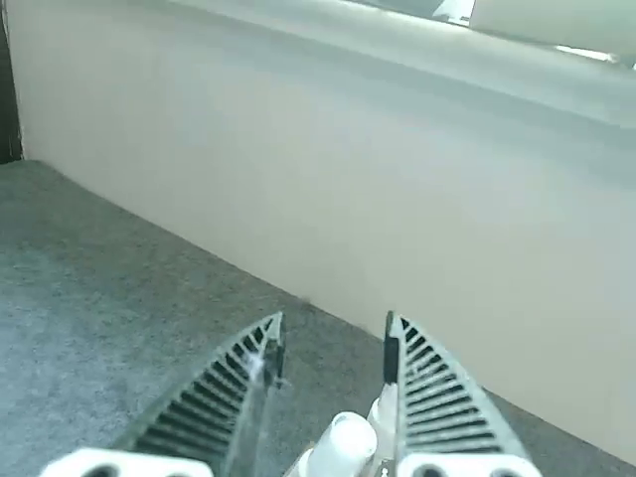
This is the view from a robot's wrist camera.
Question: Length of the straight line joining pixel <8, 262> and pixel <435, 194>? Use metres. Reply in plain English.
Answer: The distance from pixel <8, 262> to pixel <435, 194> is 0.389 metres.

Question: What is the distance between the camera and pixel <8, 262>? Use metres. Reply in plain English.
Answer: From where the picture was taken, pixel <8, 262> is about 0.414 metres away.

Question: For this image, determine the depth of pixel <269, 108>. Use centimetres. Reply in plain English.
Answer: Looking through the camera, pixel <269, 108> is about 39.6 centimetres away.

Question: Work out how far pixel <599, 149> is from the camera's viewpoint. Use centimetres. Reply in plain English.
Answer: From the lens, pixel <599, 149> is about 28.7 centimetres away.

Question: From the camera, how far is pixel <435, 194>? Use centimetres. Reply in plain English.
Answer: Pixel <435, 194> appears at a camera distance of 35.1 centimetres.

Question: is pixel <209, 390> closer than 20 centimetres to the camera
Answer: Yep

